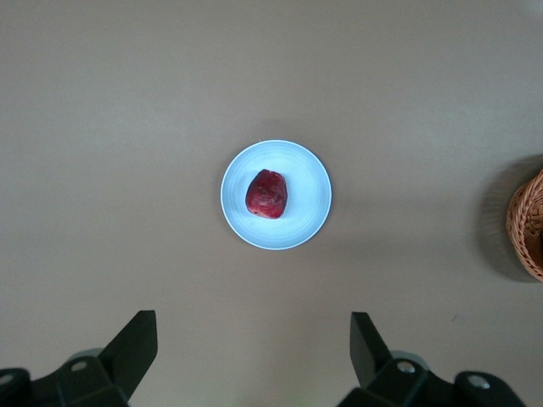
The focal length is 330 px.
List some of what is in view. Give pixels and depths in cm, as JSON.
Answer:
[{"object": "apple", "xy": [267, 193], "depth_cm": 52.3}, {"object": "blue plate", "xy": [310, 199], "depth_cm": 60.6}]

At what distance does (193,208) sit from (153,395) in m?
0.399

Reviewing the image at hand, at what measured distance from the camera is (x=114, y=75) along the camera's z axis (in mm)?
583

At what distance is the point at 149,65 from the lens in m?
0.582

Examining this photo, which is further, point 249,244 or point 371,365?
point 249,244

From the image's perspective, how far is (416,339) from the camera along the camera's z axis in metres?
0.653

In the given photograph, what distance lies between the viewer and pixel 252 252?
2.062 feet

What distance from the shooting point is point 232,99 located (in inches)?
23.27

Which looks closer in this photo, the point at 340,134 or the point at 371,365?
the point at 371,365

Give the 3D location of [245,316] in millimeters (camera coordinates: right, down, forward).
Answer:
(-56, 215, 646)

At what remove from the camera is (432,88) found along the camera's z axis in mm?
591

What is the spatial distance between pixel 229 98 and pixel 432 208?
1.407 ft

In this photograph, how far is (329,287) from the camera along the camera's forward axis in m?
0.639

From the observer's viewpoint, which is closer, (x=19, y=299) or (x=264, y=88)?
(x=264, y=88)

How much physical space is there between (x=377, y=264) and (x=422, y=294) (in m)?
0.110

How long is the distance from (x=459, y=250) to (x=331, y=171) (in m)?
0.294

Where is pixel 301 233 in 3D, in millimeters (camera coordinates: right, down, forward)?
(50, 49, 606)

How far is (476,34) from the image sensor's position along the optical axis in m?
0.579
